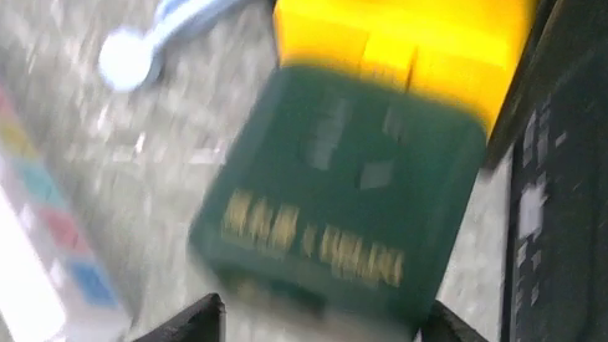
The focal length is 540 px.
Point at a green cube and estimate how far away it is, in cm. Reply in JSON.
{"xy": [326, 223], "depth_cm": 11.4}
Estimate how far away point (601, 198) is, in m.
0.314
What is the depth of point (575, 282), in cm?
31.1
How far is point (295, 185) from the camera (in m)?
0.117
